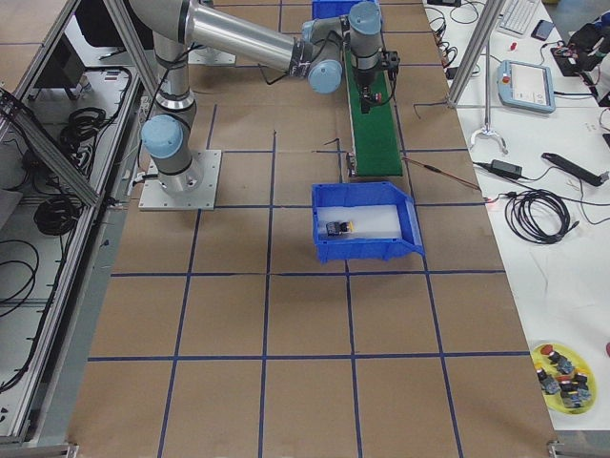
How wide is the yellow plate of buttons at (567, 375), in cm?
16.3
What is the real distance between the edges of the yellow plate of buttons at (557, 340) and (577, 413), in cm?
18.3
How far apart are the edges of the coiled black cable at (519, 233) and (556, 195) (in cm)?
22.0
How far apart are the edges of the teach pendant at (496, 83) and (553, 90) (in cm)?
24.1
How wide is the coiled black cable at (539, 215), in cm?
21.4
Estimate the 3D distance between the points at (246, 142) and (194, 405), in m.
0.880
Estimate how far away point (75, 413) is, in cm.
88.1
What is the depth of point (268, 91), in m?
1.455
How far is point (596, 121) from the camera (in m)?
1.452
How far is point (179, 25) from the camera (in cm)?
71.7
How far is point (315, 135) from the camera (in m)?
1.341
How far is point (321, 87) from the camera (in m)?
0.824
